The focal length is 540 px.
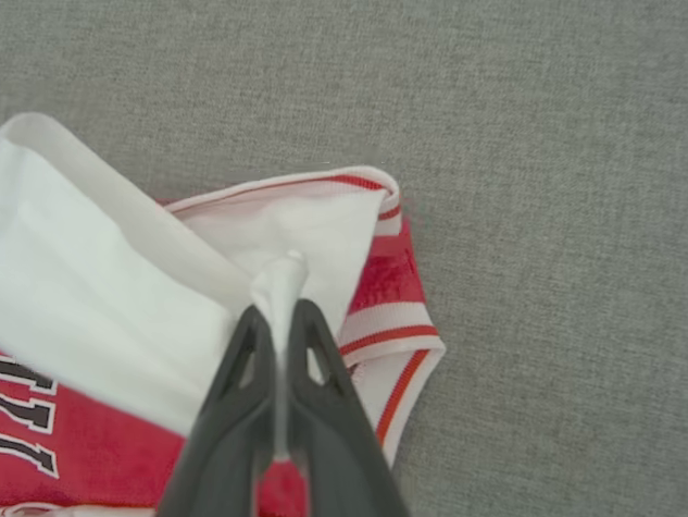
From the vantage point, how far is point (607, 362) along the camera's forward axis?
0.18m

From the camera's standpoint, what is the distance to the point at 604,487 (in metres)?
0.17

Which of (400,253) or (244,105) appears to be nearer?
(400,253)

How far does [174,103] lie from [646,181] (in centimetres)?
17.3

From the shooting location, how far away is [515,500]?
17.7 cm

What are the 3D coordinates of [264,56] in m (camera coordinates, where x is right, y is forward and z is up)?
(-0.032, 0.217, 0.082)

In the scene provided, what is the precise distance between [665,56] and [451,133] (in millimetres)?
73

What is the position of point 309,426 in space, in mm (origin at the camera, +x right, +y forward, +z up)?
(-5, 77, -24)

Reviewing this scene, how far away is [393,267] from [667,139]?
97 millimetres

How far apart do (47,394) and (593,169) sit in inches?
8.41

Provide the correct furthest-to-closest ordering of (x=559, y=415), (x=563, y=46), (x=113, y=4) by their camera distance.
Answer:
1. (x=113, y=4)
2. (x=563, y=46)
3. (x=559, y=415)

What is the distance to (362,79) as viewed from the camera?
0.21 meters

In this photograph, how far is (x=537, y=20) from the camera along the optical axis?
0.20 m

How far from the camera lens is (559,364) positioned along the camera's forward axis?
181mm

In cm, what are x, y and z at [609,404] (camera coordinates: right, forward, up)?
(8.1, 17.7, -4.5)

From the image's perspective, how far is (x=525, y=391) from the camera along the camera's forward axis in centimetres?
18.1

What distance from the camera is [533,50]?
0.664 ft

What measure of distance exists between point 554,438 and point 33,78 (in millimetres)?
257

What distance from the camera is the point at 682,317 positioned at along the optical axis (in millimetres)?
179

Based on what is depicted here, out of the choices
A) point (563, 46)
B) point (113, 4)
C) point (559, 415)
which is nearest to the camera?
point (559, 415)

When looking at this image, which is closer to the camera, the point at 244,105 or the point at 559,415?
the point at 559,415

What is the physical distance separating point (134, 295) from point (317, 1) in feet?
0.53

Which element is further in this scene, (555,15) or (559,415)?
(555,15)
